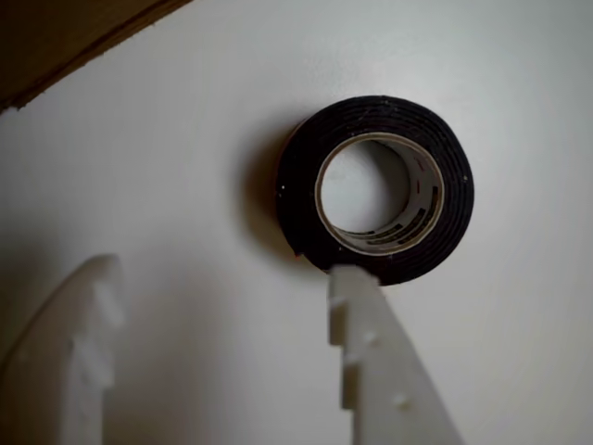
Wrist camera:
Point to the roll.
=> (375, 190)
Depth reading at the spot at (371, 199), in centimeters?
=> ~18.2 cm
